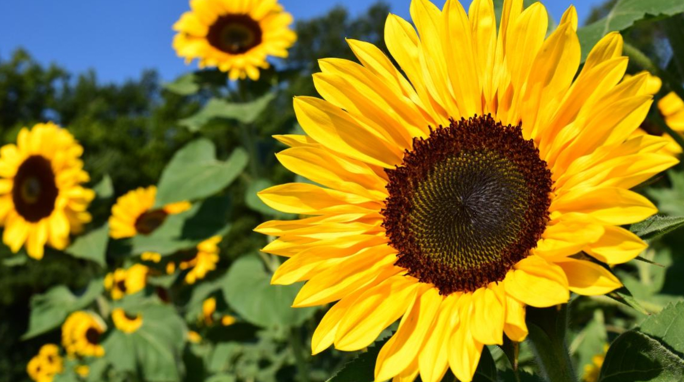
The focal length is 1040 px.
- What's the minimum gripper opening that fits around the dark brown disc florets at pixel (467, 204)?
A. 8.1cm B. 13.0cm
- A.
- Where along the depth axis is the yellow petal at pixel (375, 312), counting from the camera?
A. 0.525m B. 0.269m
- A.
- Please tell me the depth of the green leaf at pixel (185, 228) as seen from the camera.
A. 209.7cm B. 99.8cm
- B.
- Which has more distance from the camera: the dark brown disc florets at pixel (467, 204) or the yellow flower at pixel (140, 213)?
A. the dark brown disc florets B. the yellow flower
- B.
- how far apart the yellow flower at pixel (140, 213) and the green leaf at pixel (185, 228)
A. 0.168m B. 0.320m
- B.
